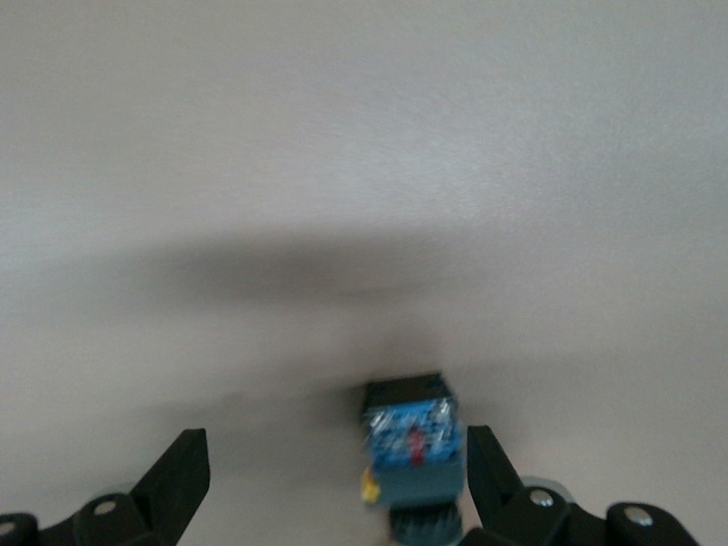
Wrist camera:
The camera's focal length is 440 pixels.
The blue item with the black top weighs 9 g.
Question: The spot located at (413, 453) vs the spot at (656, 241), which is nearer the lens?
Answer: Of the spot at (656, 241) and the spot located at (413, 453), the one nearer the lens is the spot located at (413, 453).

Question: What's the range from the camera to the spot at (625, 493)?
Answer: The z-distance from the camera to the spot at (625, 493) is 0.192 meters.

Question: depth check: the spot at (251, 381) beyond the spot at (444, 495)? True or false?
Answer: True

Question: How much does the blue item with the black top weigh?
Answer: 9 g

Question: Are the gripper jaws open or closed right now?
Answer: The jaws are open, with a wide gap between them.

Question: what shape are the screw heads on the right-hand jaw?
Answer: Round

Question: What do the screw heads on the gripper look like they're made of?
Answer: They look like shiny metal.

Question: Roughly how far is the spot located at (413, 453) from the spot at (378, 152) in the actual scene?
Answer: A string stretched from the spot located at (413, 453) to the spot at (378, 152) would measure 0.112 meters.

